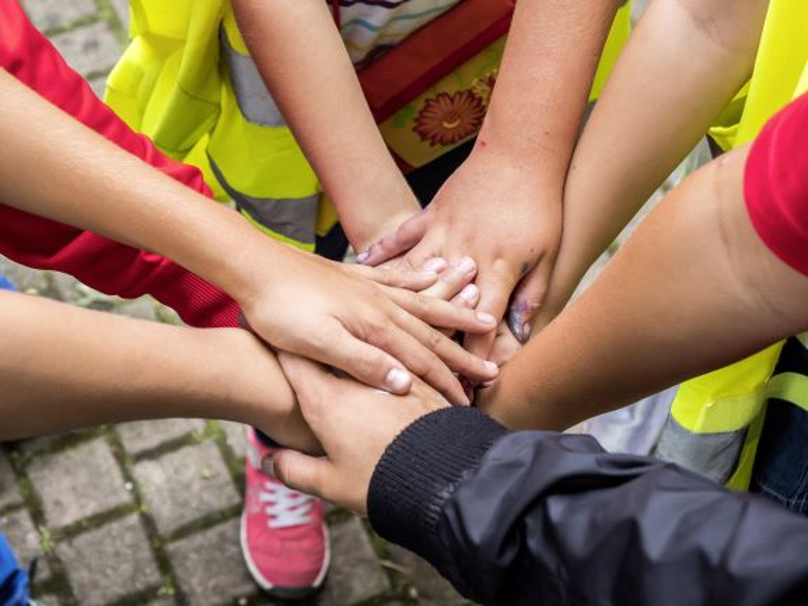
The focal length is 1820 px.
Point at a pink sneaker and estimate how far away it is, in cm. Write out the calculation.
Pixel: (282, 533)
Opposite edges: (249, 430), (303, 598)
Apparent size = sqrt((303 - 249)^2 + (598 - 430)^2) = 176 px
Real size: about 16.0 cm
Depth = focal length * real size / apparent size = 1820 * 16.0 / 176 = 165.5 cm
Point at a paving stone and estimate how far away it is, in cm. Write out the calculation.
Pixel: (185, 486)
Opposite edges: (143, 494), (228, 476)
Apparent size = sqrt((228 - 143)^2 + (494 - 476)^2) = 87 px
Real size: about 8.3 cm
Depth = focal length * real size / apparent size = 1820 * 8.3 / 87 = 173.6 cm
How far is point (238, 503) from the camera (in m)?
1.717
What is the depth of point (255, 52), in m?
1.291
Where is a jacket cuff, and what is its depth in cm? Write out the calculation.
Pixel: (427, 473)
Opposite edges: (382, 536), (474, 409)
Apparent size = sqrt((474 - 382)^2 + (536 - 409)^2) = 157 px
Real size: about 9.4 cm
Depth = focal length * real size / apparent size = 1820 * 9.4 / 157 = 109.0 cm
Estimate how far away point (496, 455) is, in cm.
105.9
